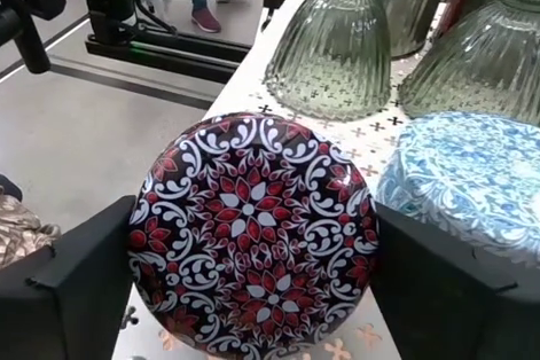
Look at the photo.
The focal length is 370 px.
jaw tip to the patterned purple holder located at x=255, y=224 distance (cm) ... 2.1
